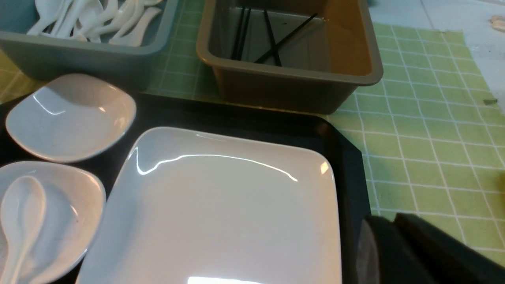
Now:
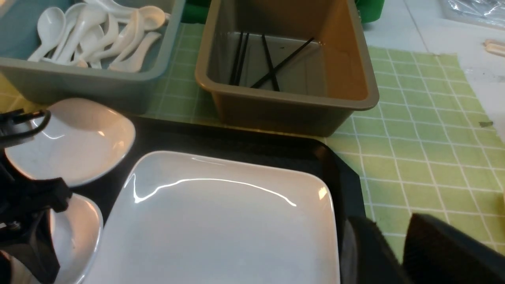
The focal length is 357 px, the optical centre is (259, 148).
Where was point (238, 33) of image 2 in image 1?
[240, 8]
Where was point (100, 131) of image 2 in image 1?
[101, 108]
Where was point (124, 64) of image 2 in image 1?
[124, 39]
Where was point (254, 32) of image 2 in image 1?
[256, 7]
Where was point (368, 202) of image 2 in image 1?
[370, 179]
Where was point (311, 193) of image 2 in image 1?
[313, 169]
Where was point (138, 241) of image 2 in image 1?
[141, 216]
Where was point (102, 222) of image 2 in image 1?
[105, 196]
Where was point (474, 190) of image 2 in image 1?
[476, 167]
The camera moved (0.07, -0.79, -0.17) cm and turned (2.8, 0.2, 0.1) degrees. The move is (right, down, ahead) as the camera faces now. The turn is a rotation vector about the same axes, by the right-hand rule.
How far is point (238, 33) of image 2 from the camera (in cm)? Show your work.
In image 1: (240, 8)
Lens distortion: small
With the camera's turn undone = (240, 8) rotated by (-2.8, -0.2, -0.1) degrees = (239, 28)
Shift in y = 28 - 33 = -5 px, too small to triangulate
Estimated depth ≈ 65.9 cm
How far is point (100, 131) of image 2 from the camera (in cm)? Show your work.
In image 1: (101, 108)
Lens distortion: small
With the camera's turn undone = (101, 108) rotated by (-2.8, -0.2, -0.1) degrees = (100, 126)
Shift in y = 126 - 131 = -5 px, too small to triangulate
Estimated depth ≈ 46.4 cm
